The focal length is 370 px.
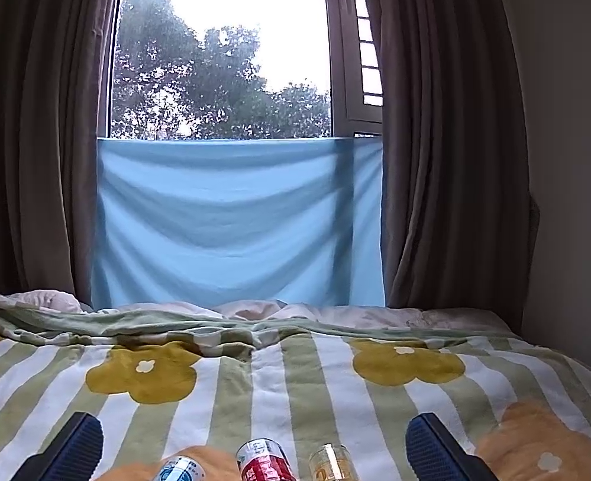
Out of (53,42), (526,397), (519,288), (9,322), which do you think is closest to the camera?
(526,397)

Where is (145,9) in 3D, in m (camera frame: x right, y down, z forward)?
(-0.555, -0.989, 1.191)

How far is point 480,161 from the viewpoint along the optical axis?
3.811ft

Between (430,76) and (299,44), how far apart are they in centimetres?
51.5

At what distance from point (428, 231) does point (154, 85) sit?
110.5 cm

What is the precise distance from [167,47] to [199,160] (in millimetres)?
506

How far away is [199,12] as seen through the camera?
1222 mm

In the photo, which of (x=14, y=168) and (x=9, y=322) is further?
(x=14, y=168)

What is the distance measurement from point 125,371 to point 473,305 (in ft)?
3.814

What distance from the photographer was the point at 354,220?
52.71 inches

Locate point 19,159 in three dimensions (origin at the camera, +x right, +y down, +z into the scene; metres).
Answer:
(-0.897, -0.326, 0.946)

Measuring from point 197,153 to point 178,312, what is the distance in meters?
0.606

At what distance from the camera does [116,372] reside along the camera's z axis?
65.1 centimetres

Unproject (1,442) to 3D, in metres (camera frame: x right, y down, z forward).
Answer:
(-0.481, 0.307, 0.380)

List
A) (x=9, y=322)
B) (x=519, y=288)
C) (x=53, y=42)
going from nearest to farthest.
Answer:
1. (x=9, y=322)
2. (x=53, y=42)
3. (x=519, y=288)

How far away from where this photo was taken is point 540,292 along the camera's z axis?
1.080 m

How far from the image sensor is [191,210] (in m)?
1.249

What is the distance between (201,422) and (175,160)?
37.31 inches

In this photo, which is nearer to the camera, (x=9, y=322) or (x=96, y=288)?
(x=9, y=322)

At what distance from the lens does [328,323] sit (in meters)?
0.986

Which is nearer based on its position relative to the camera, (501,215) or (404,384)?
(404,384)

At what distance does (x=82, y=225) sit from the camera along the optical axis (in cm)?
108.1

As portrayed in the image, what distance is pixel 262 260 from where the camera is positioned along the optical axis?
1.297 meters
